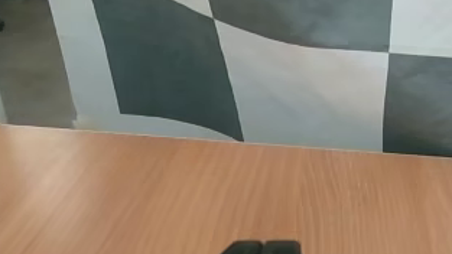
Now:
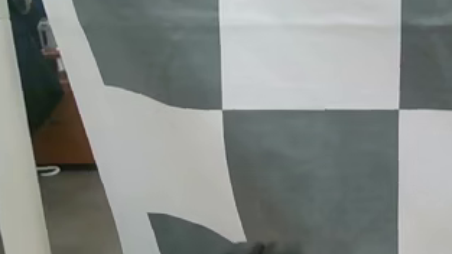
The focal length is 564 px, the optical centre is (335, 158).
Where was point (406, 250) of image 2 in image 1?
[400, 17]
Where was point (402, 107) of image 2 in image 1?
out of view
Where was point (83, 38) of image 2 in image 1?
out of view
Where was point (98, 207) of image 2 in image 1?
hidden
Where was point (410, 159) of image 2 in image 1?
out of view
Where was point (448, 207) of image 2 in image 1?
out of view
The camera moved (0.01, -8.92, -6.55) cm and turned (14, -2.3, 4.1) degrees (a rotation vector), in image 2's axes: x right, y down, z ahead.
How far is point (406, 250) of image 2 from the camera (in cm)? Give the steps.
Same point in image 1: (400, 17)
Lens distortion: small
Without the rotation = (400, 17) rotated by (-14, 2.3, -4.1) degrees = (416, 152)
Disparity in y = 152 - 250 = -98 px
Pixels from centre = 152 - 158 = -6 px
Depth = (focal length × move down - pixels from centre × move ahead) / disparity = (564 × (-8.92) - (-6) × (-6.55)) / (-98) = (-5030.88 - 39.3) / (-98) = -5070.18 / (-98) = 51.7 cm
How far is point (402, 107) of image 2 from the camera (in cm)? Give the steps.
Same point in image 1: out of view, so can't triangulate
Depth by eye ≈ 49.6 cm
